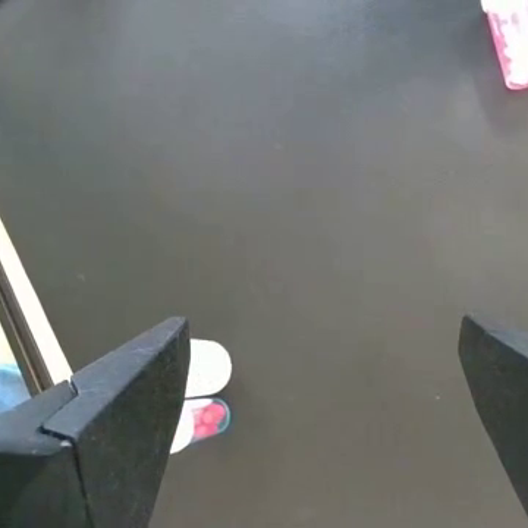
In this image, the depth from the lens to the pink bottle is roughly 28 centimeters.
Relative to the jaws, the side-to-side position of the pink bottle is 12 centimeters to the right.
